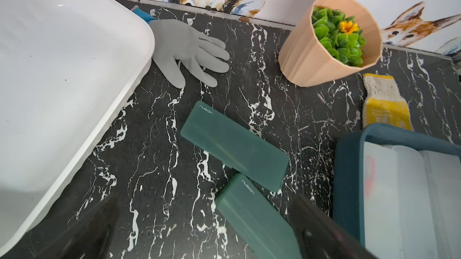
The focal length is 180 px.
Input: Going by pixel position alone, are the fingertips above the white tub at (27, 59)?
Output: no
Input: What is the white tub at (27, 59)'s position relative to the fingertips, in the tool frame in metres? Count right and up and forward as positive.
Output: [-0.308, +0.015, +0.242]
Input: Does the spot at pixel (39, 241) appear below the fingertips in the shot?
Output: yes
